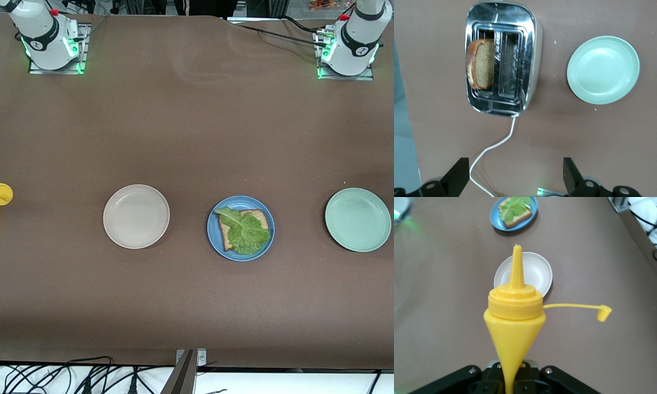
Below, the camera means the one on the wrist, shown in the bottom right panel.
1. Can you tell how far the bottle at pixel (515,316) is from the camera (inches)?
4 in.
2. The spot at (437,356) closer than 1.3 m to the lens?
Yes.
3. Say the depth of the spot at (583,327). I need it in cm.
44 cm.
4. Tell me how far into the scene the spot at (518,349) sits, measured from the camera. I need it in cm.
11 cm.
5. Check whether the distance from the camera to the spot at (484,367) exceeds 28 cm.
Yes.
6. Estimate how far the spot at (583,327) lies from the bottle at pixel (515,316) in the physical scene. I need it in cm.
39 cm.
